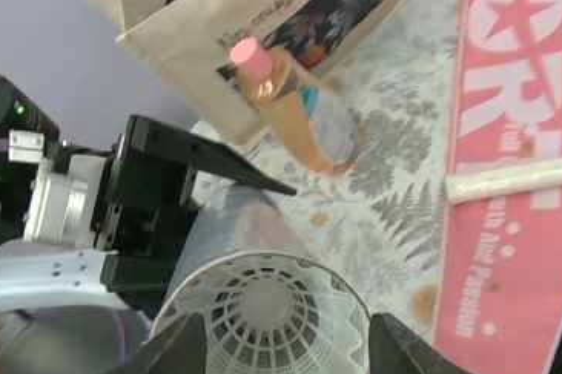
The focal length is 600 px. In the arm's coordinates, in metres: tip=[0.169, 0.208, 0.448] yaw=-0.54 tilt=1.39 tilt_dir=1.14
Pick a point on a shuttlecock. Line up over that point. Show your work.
Shuttlecock: pixel (272, 351)
Going straight down, the gripper lands at: (348, 366)
Gap right in the picture ≈ -0.030 m
Gap up in the picture ≈ 0.011 m
Picture right, in the arm's axes = (cos(yaw), sin(yaw)) = (cos(-0.54), sin(-0.54)) = (0.858, -0.514)
Picture up, in the arm's axes = (-sin(yaw), cos(yaw)) = (0.514, 0.858)
Move = gap right · picture right + gap up · picture up = -0.030 · (0.858, -0.514) + 0.011 · (0.514, 0.858) = (-0.020, 0.025) m
Goal = tip + move = (0.169, 0.208) + (-0.020, 0.025) = (0.149, 0.233) m
Length of the move = √((-0.020)² + 0.025²) = 0.032 m
Lined up before the move (within 0.02 m)? 0.032 ≥ 0.02, so no
